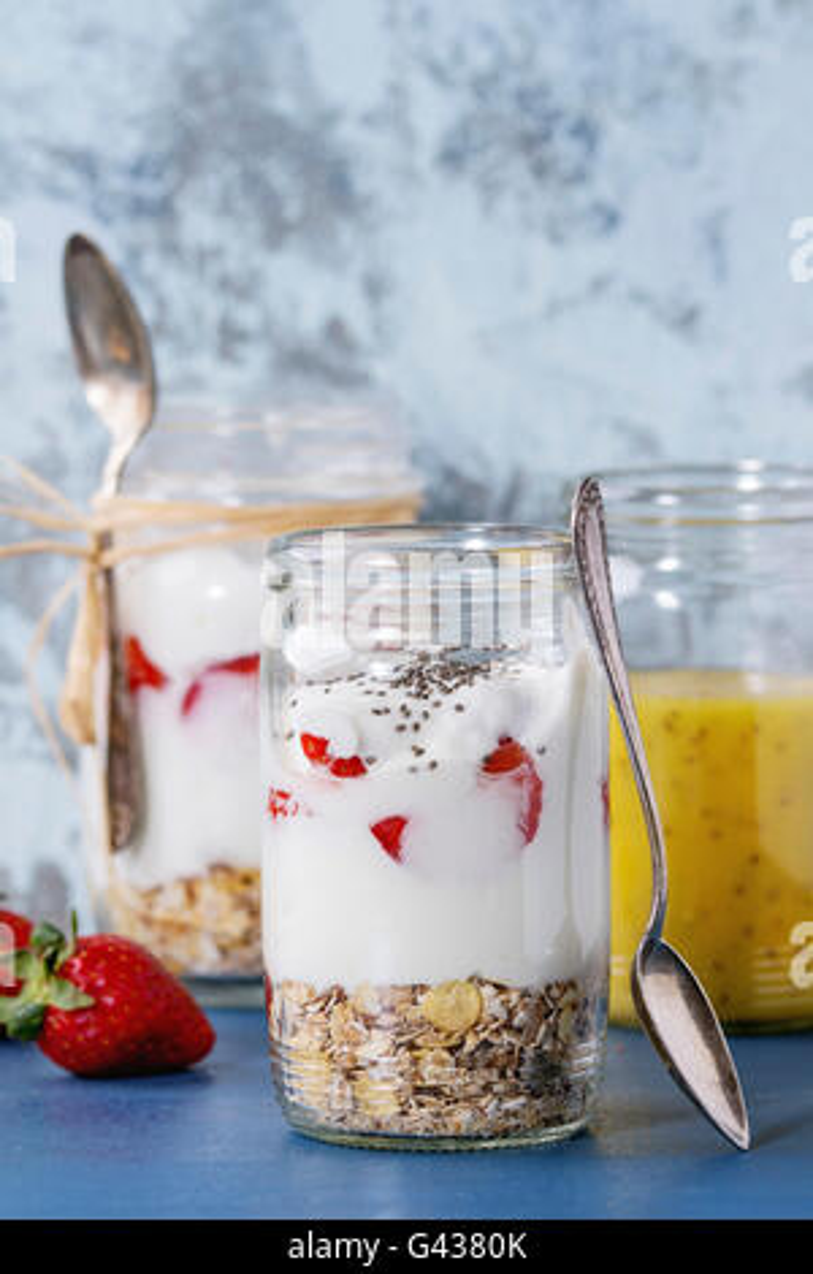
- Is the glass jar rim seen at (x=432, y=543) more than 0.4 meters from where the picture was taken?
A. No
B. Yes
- B
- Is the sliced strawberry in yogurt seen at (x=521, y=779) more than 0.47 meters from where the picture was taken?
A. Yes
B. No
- A
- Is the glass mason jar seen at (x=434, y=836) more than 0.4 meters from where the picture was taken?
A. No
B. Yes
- B
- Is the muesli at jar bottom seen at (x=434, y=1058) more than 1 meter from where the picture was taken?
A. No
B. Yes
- A
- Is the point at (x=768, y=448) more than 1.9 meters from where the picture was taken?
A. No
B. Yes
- A
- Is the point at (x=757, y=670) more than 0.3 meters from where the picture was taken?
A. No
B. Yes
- B
